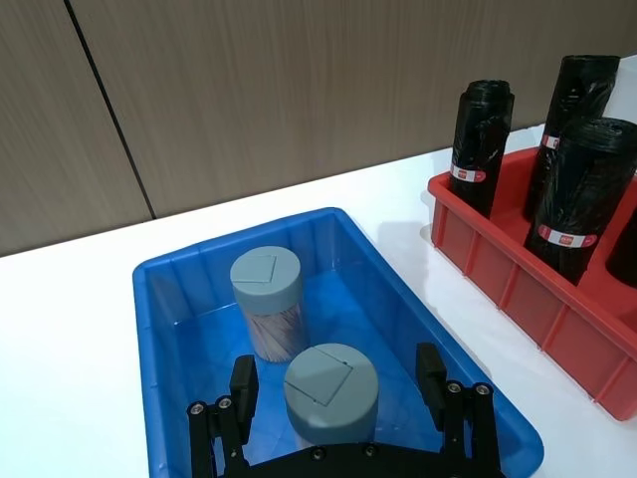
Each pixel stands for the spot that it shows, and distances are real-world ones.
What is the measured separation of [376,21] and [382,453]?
1.465ft

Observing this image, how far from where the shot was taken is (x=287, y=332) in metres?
0.285

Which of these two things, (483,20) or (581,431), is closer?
(581,431)

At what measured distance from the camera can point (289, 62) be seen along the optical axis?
43.6cm

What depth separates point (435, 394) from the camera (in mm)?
156

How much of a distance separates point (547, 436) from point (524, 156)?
26.8 centimetres

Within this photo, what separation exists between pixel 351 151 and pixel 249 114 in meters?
0.152

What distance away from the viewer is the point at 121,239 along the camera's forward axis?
0.453 meters

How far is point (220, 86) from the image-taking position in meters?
0.425

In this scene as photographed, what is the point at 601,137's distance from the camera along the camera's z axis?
225 millimetres

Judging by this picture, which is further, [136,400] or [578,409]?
[136,400]

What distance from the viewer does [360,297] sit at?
33.7 centimetres

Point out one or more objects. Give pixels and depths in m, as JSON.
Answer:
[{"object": "blue box", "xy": [189, 284], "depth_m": 0.325}, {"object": "cotton swabs", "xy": [330, 389], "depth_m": 0.196}]

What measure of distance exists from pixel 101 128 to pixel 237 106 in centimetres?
14.5

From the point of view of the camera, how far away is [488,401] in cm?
15.1

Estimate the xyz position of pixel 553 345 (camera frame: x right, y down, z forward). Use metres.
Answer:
(0.177, 0.084, 0.294)

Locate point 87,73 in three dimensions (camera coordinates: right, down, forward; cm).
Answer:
(-22.5, -15.5, 37.4)

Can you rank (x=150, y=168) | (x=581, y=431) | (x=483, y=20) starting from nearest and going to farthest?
(x=581, y=431) → (x=150, y=168) → (x=483, y=20)
